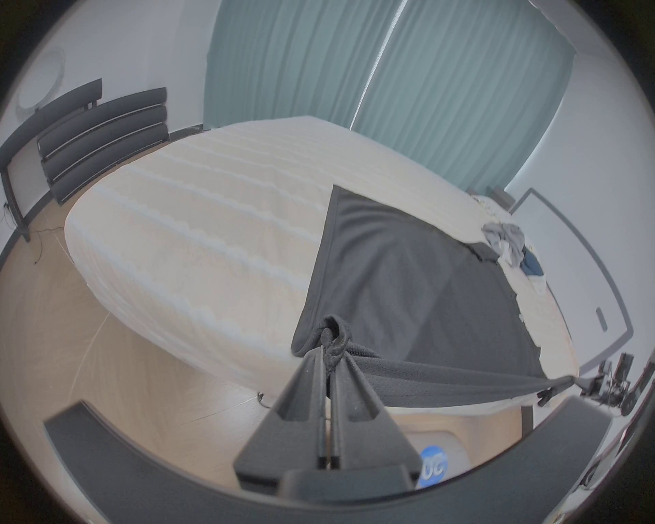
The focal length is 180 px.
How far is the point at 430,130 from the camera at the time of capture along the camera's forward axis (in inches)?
46.52

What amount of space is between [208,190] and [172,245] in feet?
0.393

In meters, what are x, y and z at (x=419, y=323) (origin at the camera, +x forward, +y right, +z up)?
(0.202, 0.118, -0.078)

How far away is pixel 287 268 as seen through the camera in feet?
0.656

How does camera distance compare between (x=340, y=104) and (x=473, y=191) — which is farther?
(x=473, y=191)

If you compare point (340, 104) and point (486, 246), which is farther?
point (340, 104)

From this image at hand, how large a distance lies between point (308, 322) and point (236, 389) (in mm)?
440

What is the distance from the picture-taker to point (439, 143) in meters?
1.235

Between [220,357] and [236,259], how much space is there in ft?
0.364

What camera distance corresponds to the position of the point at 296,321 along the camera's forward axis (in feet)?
0.550

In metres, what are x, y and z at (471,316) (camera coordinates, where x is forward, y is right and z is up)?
(0.240, 0.246, -0.092)

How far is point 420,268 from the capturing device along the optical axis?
0.272 m

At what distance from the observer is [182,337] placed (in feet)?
0.514

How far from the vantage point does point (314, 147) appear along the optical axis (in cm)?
53.0

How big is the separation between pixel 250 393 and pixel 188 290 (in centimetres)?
43.3

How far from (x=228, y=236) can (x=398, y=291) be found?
22.7 centimetres

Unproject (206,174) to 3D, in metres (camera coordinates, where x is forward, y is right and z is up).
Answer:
(0.263, -0.216, 0.158)

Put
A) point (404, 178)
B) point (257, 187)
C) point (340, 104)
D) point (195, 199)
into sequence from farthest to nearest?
point (340, 104) > point (404, 178) > point (257, 187) > point (195, 199)

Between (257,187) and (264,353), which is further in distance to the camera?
(257,187)

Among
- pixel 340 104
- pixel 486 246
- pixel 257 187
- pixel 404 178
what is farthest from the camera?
pixel 340 104

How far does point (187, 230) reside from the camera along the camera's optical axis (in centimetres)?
18.2

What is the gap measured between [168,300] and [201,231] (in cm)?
9.1

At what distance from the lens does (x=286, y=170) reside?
358 mm
